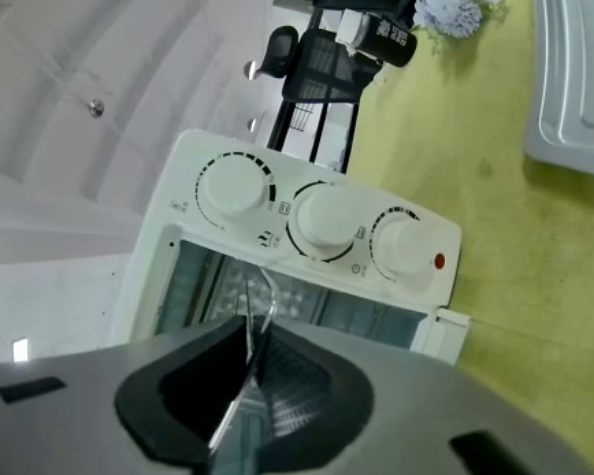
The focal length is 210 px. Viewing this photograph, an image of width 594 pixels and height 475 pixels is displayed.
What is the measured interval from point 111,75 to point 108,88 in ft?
0.617

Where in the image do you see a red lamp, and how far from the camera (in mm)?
(438, 260), 164 mm

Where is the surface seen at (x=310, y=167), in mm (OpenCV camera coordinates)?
(10, -48, 141)

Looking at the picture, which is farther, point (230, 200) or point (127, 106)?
point (127, 106)

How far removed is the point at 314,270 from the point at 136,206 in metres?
4.545

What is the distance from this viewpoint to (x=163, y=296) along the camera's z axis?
12.8 cm

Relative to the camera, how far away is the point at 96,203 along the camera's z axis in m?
2.291

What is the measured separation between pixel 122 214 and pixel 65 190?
1371 millimetres

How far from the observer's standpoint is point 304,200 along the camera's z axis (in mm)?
138

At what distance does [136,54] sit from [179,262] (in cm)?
399.0

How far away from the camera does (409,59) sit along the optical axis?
1.077 ft

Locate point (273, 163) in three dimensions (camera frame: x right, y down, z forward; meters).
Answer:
(-0.015, -0.051, 0.136)

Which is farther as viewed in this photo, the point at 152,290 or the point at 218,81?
the point at 218,81

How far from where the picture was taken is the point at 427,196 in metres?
0.257

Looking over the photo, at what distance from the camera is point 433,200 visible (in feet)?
0.807

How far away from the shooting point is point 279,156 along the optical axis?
13.7 cm

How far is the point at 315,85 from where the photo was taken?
0.749m

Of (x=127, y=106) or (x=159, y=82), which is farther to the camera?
(x=159, y=82)
